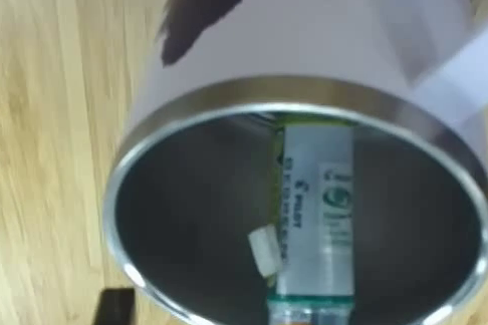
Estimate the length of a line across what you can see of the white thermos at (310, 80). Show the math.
Actual size ≈ 7.6 cm
Edges: (158, 32), (483, 135)
Size in pixels = √((483 − 158)² + (135 − 32)²) = 341 px
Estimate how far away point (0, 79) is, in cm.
27.0
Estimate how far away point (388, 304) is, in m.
0.196
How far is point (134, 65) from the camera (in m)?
0.254
